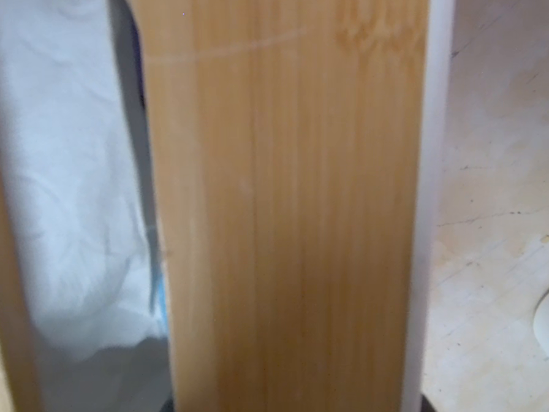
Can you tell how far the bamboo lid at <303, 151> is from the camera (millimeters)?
71 millimeters
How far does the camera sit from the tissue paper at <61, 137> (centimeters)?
8.1 centimeters
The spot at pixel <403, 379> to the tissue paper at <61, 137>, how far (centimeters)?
7.9 centimeters
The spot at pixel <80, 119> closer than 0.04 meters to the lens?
No
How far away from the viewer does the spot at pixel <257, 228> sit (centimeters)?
7.4 centimeters
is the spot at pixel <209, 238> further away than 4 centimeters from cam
Yes
